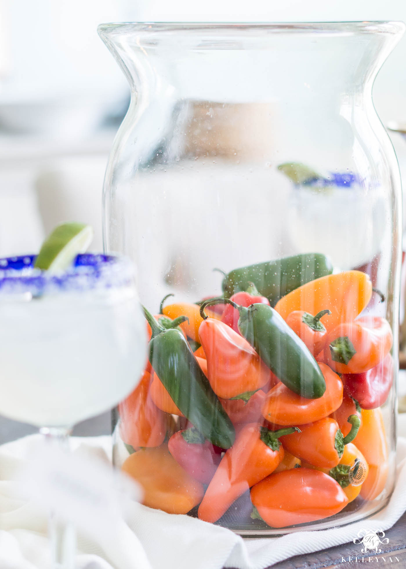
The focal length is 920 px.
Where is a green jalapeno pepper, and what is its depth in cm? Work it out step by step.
Position in the image: (188, 383)
Edge pixels: (143, 307), (227, 447)
Size in pixels = sqrt((227 - 143)**2 + (447 - 307)**2) = 163 px
Actual size ~ 10.2 cm
Distance = focal length * actual size / size in pixels = 920 * 10.2 / 163 = 57.6 cm
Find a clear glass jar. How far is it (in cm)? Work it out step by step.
Position in the image: (246, 205)
Edge pixels: (246, 26), (274, 532)
Size in pixels = sqrt((274 - 246)**2 + (532 - 26)**2) = 507 px
Actual size ~ 32.8 cm
Distance = focal length * actual size / size in pixels = 920 * 32.8 / 507 = 59.5 cm
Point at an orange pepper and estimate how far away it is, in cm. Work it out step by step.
Position in the image: (297, 497)
Edge pixels: (251, 500), (344, 494)
Size in pixels = sqrt((344 - 251)**2 + (500 - 494)**2) = 93 px
Actual size ~ 5.8 cm
Distance = focal length * actual size / size in pixels = 920 * 5.8 / 93 = 57.4 cm
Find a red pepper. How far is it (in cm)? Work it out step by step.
Position in the image: (242, 469)
Edge pixels: (200, 519), (293, 426)
Size in pixels = sqrt((293 - 200)**2 + (519 - 426)**2) = 132 px
Actual size ~ 8.2 cm
Distance = focal length * actual size / size in pixels = 920 * 8.2 / 132 = 57.2 cm
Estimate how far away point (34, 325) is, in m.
0.431
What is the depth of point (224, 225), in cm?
58.6
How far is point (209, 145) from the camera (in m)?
0.602
